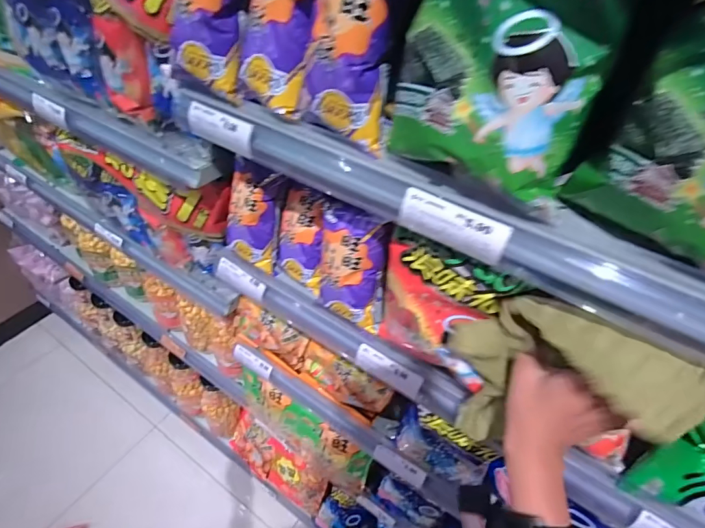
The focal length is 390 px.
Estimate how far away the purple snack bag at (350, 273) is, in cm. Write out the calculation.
Edges: (357, 207), (346, 319)
Real size ≈ 13.5 cm
Size in the image = sqrt((357 - 346)^2 + (319 - 207)^2) = 113 px
Depth = focal length * real size / size in the image = 390 * 13.5 / 113 = 46.6 cm
